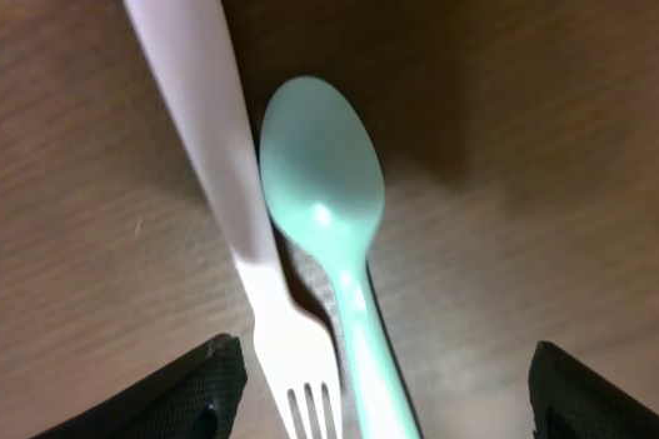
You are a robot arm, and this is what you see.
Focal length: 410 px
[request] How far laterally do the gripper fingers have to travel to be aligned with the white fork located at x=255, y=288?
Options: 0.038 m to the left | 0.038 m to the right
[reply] 0.038 m to the left
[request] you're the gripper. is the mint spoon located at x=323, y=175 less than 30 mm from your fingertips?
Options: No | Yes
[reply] No
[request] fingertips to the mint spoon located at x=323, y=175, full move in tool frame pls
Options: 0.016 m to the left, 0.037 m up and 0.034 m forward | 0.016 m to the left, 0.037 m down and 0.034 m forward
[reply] 0.016 m to the left, 0.037 m up and 0.034 m forward
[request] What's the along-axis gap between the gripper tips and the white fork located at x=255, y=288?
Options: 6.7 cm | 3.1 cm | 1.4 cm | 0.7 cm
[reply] 3.1 cm
